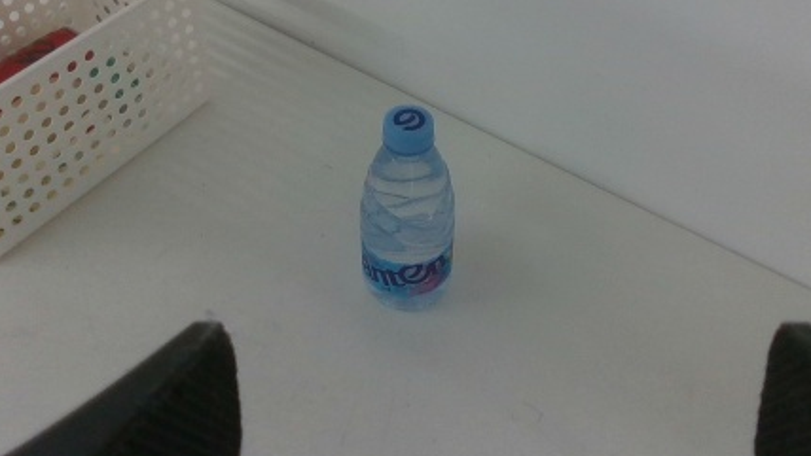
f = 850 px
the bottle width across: 0.061 metres
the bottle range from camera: 0.543 metres
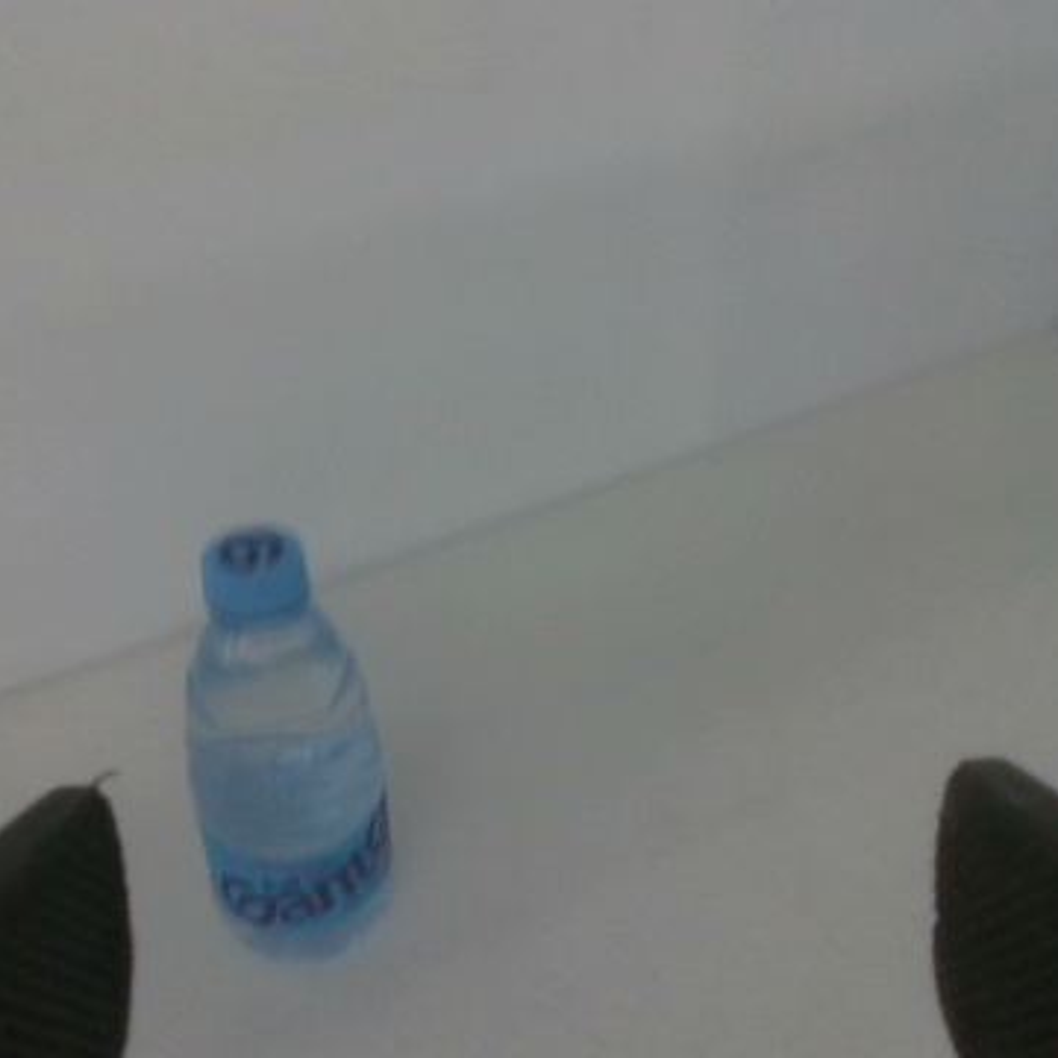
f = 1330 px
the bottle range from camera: 0.406 metres
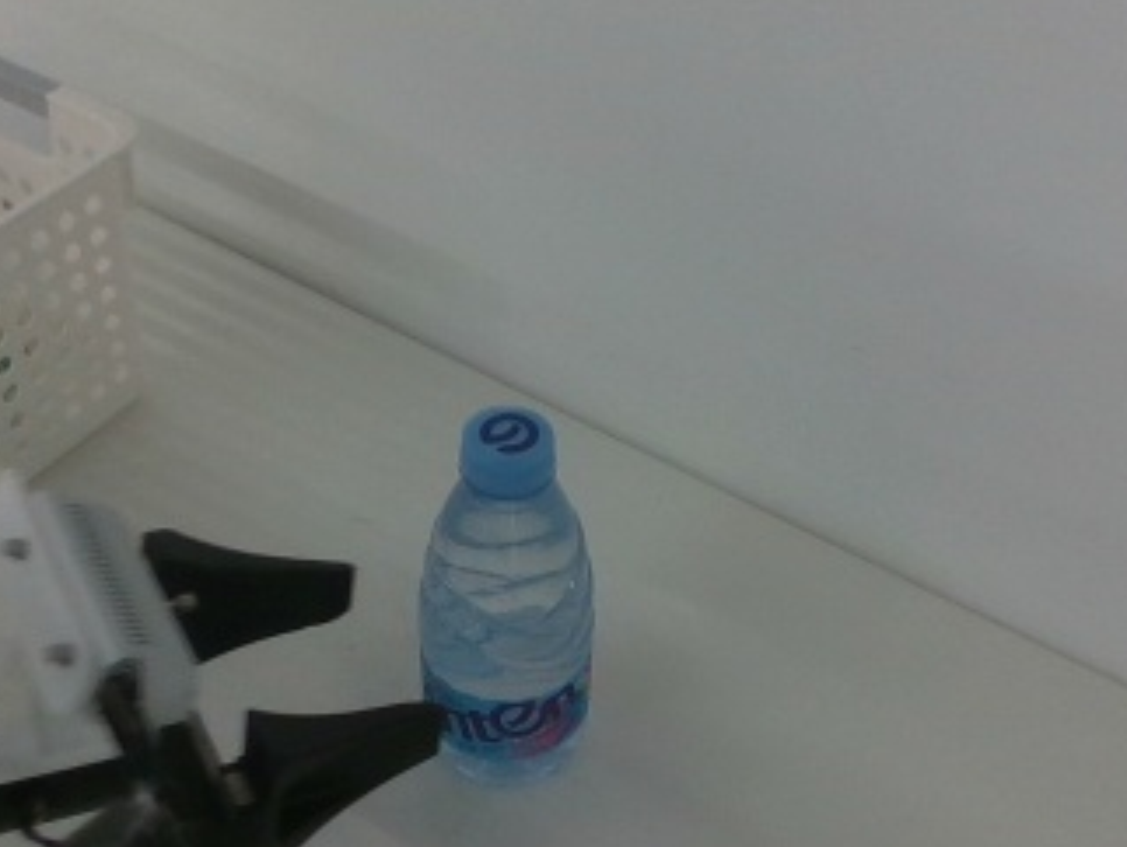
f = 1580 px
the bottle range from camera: 0.545 metres
